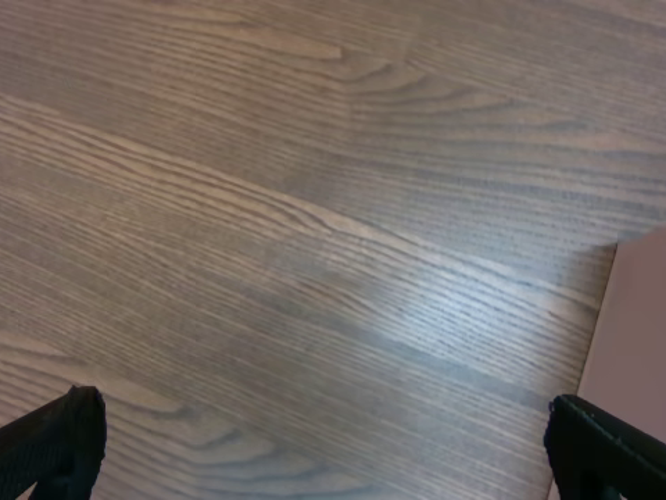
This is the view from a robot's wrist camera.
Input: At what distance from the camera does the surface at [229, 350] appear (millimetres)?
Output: 309 mm
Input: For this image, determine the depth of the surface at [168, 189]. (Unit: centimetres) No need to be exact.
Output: 33 cm
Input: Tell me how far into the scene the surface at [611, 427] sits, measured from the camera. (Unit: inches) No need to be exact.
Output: 3 in
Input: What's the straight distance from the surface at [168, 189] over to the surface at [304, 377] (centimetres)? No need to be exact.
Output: 17 cm
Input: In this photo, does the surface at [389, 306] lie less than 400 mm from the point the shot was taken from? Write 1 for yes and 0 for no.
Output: 1
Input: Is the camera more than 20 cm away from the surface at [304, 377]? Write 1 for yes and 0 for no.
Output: 1
